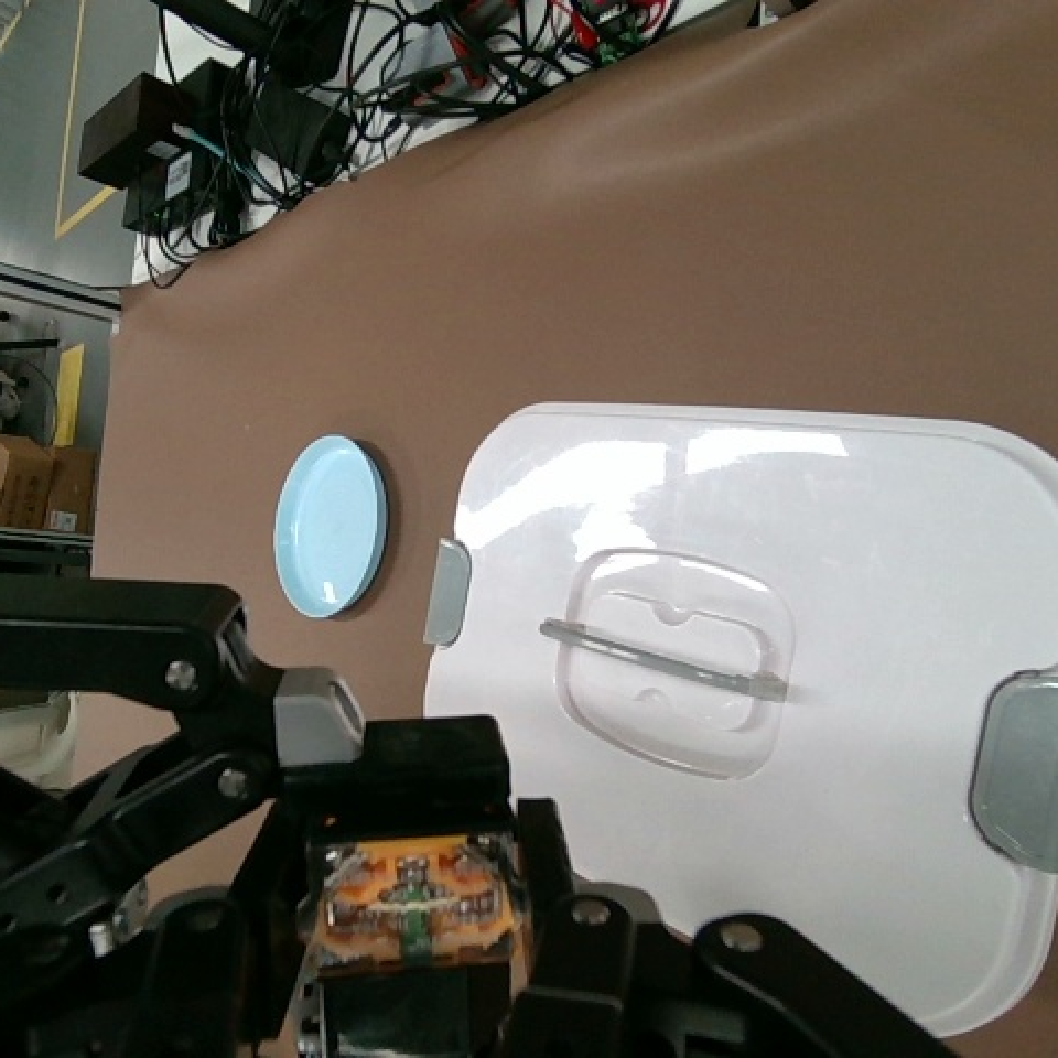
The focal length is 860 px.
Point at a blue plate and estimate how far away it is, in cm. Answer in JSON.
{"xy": [329, 523], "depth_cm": 86.4}
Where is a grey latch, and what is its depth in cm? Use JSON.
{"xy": [1045, 748], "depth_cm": 28.4}
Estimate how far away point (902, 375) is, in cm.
48.4
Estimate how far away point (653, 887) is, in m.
0.392
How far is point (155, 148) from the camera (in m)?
1.132
